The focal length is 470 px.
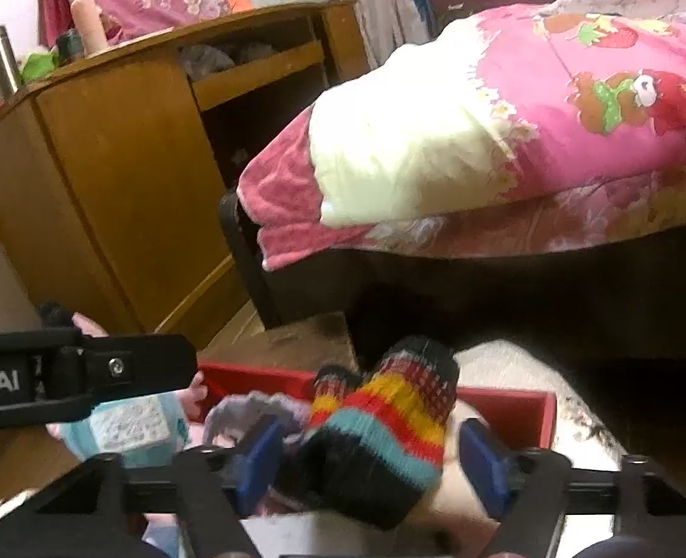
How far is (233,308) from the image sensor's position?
1.05 m

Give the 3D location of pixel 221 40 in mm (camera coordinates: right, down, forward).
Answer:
(-320, -622, 1071)

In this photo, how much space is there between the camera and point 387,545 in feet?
0.62

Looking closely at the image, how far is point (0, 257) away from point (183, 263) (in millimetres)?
504

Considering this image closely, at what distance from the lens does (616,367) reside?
434mm

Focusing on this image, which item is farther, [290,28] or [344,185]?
[290,28]

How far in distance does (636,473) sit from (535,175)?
1.013 ft

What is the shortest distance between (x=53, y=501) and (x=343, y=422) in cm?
11.0

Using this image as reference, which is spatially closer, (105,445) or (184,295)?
(105,445)

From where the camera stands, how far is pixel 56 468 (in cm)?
75.4

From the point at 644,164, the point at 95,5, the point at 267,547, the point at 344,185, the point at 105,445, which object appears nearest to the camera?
the point at 267,547

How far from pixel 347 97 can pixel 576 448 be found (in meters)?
0.38

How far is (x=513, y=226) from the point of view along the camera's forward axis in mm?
384

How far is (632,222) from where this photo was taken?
346 mm

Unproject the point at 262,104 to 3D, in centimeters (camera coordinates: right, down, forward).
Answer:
(-26.9, -57.6, 144.2)

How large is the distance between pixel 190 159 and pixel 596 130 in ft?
2.59

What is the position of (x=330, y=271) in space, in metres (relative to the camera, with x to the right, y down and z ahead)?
(-0.013, -0.008, 0.489)

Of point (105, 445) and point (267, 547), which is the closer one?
point (267, 547)

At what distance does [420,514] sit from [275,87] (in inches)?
57.73

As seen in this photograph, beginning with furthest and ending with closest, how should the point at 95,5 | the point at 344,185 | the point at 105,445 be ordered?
the point at 95,5 > the point at 344,185 > the point at 105,445

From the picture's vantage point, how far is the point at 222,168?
117.2 cm

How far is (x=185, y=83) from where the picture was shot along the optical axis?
0.87 m

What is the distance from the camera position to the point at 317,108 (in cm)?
46.4
